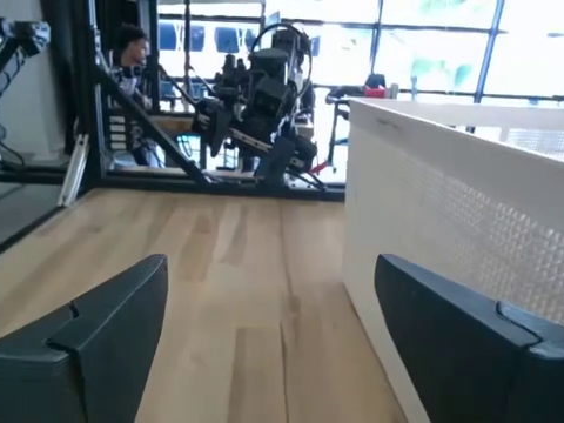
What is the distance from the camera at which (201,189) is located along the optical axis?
2.407 ft

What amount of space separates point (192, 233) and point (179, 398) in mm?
305

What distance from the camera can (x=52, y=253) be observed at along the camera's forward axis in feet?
1.527

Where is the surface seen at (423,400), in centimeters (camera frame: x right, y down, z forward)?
(3.2, 4.3, 8.9)

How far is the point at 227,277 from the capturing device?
17.80 inches

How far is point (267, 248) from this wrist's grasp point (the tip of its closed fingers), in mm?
428

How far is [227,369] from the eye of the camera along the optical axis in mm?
316

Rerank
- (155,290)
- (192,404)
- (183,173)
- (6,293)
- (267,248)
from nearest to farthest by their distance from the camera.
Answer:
(155,290), (192,404), (6,293), (267,248), (183,173)

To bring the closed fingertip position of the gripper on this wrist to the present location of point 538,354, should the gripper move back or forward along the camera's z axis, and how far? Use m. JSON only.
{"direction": "back", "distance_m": 0.049}

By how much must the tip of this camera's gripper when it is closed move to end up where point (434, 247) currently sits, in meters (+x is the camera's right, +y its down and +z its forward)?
(0.087, 0.002, 0.119)

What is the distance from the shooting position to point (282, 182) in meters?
0.749

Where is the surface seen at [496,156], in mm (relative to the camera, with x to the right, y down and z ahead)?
(93, -24, 174)

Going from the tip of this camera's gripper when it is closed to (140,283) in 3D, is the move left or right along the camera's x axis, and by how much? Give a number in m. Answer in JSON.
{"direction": "left", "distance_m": 0.031}

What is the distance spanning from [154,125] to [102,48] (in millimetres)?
169

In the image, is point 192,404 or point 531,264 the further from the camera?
point 192,404

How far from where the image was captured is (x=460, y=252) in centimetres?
20.4

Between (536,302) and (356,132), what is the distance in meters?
0.225

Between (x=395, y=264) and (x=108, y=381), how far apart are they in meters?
0.071

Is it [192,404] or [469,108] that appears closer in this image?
[192,404]

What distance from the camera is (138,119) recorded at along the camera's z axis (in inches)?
27.80

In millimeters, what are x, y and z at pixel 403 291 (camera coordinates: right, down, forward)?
(29, 19, 95)

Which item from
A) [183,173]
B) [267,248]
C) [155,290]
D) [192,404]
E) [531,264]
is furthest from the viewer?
[183,173]

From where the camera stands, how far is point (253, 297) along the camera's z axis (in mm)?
418

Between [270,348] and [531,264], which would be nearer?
[531,264]

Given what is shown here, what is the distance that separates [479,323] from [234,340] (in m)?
0.308

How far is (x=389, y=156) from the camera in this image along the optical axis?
0.286 m

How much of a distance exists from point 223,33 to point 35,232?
3.482m
